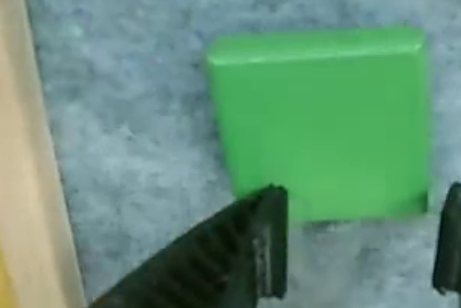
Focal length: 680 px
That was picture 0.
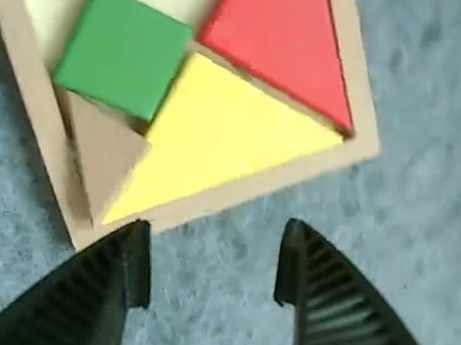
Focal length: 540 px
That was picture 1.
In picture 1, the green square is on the left.
